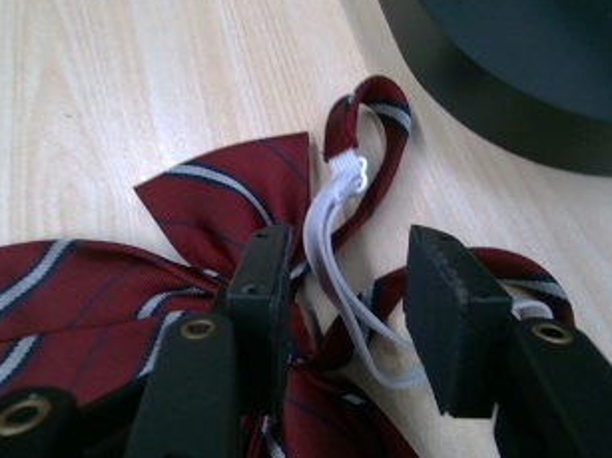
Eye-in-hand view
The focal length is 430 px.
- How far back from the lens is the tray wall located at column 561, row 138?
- Looks like 0.126 metres.
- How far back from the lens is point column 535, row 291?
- Looks like 0.125 metres.
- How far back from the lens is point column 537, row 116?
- Looks like 0.122 metres.
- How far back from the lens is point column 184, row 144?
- Looks like 0.154 metres.
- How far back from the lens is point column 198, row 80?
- Looks like 0.160 metres.
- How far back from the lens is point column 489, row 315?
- Looks like 0.069 metres.
